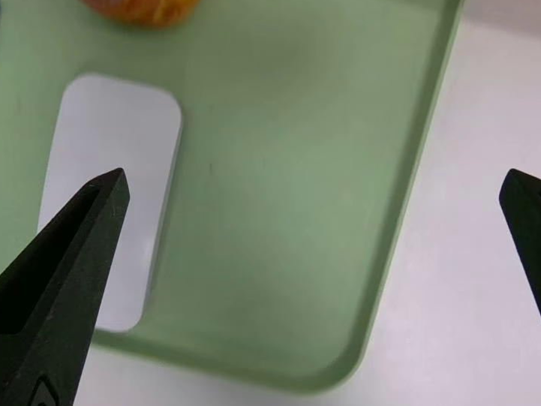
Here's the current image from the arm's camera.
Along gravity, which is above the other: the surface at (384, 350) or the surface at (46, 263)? the surface at (46, 263)
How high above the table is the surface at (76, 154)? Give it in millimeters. 32 millimetres
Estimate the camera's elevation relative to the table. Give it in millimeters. 274 millimetres
